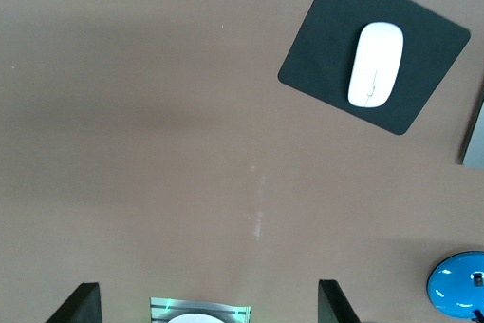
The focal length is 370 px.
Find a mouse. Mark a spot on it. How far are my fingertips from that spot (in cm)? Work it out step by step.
Where the fingertips would meet: at (211, 287), depth ≈ 16.4 cm
Mouse: at (378, 58), depth ≈ 47.8 cm
Forward = object depth - fingertip depth = 47.8 - 16.4 = 31.4 cm
Right of the fingertips ≈ 19.8 cm
Down from the fingertips ≈ -18.0 cm
Total distance = √(forward² + right² + down²) = √(31.4² + 19.8² + (-18.0)²) = 41.3 cm
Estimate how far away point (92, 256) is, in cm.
66.8
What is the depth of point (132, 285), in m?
0.693
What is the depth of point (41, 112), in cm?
55.2
